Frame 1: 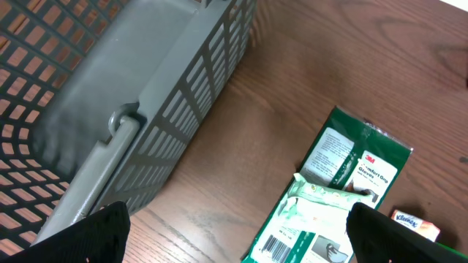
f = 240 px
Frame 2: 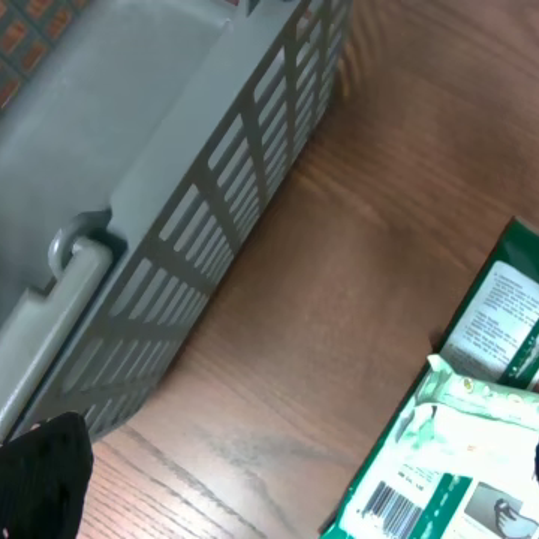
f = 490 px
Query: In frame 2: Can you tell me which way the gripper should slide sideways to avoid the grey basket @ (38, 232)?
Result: right
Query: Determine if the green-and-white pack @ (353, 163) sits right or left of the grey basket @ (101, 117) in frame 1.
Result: right
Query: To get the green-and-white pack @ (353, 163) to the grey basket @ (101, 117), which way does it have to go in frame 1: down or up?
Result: up
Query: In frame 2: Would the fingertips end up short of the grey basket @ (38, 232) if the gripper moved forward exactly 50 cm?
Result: no
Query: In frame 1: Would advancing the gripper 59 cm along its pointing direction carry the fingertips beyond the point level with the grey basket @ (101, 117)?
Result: yes
